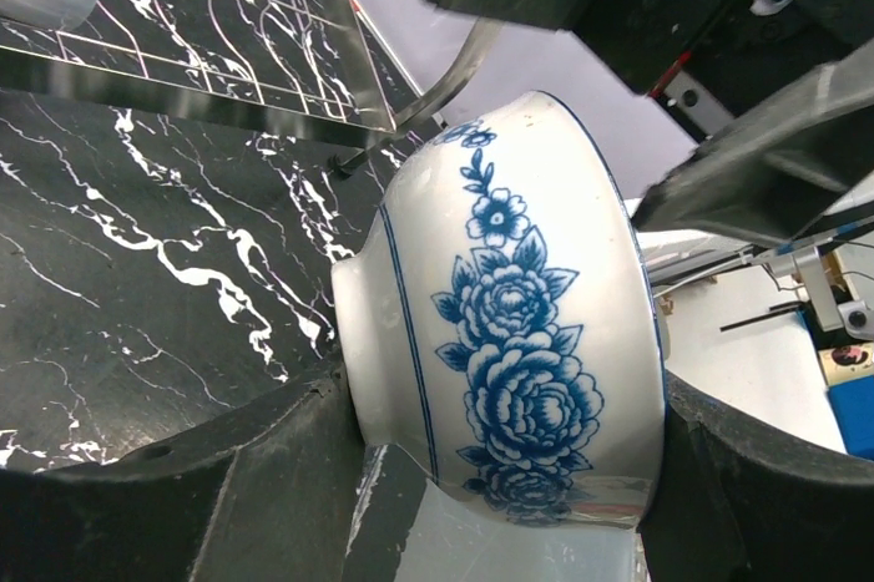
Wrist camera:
1. How much is the width of the floral bowl? Reply in plain English.
The real width of the floral bowl is roughly 0.064 metres.
